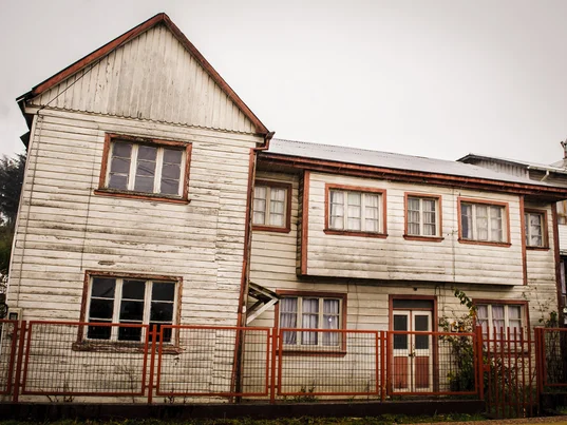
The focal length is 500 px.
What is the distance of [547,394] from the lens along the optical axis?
11.5 metres

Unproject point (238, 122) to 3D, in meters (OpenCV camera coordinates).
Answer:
(-1.19, -2.36, 13.09)

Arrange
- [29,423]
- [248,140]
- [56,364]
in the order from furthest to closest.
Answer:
[248,140] > [56,364] > [29,423]

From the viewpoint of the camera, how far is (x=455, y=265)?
15586mm

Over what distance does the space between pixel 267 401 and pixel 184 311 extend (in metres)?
2.86

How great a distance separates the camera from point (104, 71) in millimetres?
12366

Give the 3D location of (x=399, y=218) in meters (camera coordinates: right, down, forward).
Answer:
(3.61, 0.20, 15.41)

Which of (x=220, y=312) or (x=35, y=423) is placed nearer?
(x=35, y=423)

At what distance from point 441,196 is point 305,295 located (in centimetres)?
556

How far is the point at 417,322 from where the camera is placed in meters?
15.8

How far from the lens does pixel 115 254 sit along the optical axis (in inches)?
463

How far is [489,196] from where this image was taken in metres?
16.6

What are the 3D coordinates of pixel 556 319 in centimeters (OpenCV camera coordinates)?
(946, 369, 1711)

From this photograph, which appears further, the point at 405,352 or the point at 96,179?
the point at 405,352

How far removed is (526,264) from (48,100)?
1528 centimetres

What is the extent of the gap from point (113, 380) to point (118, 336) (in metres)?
0.93

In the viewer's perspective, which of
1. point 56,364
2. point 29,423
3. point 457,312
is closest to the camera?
point 29,423

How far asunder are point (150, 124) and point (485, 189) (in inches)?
429

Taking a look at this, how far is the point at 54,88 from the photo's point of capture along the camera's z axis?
39.4ft

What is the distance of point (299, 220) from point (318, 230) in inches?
26.2

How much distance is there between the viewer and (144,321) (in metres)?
11.6

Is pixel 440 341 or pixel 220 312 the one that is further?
pixel 440 341

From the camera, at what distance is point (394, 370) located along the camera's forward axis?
14.1 m
